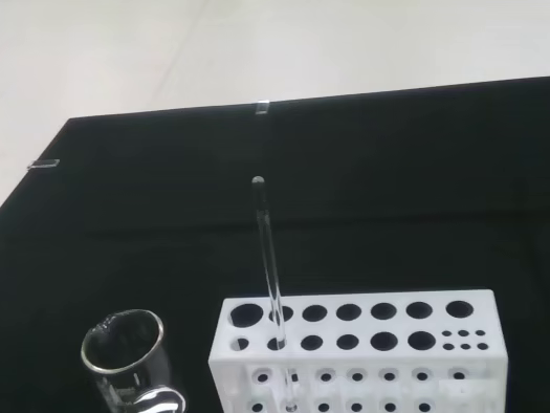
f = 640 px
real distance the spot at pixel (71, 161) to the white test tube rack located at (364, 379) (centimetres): 65.6
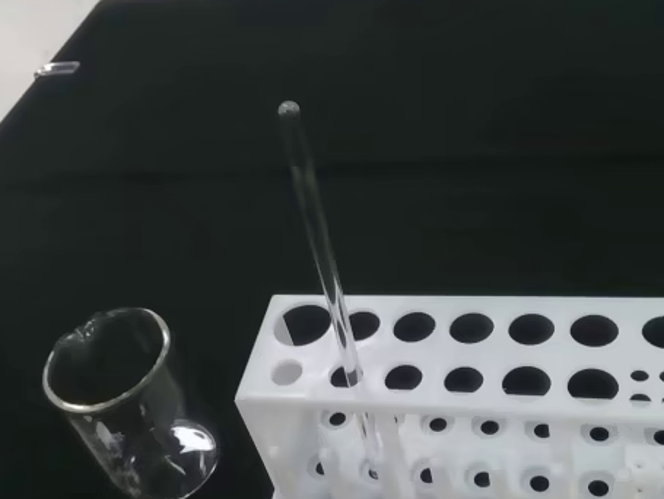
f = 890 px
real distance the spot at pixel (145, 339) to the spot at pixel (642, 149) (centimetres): 37.7
